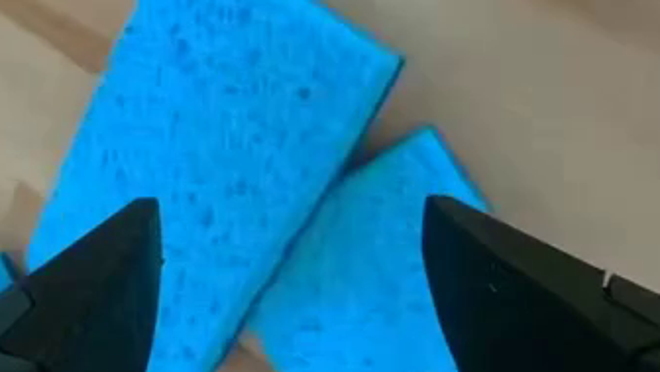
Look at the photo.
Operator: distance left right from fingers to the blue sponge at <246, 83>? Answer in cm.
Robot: Something like 1.1 centimetres to the left.
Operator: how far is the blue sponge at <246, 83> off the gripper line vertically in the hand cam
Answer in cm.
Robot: 1.3 centimetres up relative to the gripper axis.
